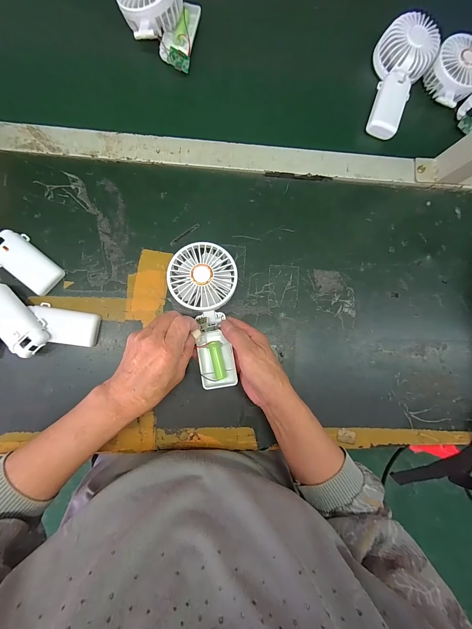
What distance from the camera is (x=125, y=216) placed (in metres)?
0.356

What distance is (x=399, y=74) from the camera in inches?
15.57

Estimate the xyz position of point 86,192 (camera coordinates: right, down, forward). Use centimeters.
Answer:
(-21.0, -17.3, 35.0)

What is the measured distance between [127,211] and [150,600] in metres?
0.398

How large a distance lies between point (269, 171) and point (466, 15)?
47.8 cm

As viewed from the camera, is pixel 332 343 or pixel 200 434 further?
pixel 332 343

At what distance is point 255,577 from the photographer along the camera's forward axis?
20.4 cm

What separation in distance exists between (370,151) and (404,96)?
8.3 cm

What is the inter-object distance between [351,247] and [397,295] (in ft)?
0.331

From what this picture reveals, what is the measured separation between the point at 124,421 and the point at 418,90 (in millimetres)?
662

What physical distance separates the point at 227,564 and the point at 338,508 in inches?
6.24

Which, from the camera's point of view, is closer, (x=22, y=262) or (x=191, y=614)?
(x=191, y=614)

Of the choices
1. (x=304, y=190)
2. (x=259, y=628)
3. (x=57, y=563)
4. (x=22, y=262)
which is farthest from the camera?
(x=304, y=190)

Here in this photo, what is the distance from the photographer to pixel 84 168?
0.349m

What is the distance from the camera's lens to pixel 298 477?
32.6cm

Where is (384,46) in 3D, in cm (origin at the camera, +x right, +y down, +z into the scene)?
(22.9, -41.4, 39.4)

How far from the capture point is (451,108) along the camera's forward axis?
416 mm

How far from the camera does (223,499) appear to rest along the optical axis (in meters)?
0.258

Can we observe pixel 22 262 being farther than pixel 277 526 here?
Yes

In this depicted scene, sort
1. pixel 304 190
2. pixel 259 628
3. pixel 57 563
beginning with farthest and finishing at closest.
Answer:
1. pixel 304 190
2. pixel 57 563
3. pixel 259 628

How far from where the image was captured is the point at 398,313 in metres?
0.399

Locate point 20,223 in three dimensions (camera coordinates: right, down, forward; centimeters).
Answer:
(-29.0, -12.3, 33.3)

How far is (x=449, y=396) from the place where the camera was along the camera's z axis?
1.302ft
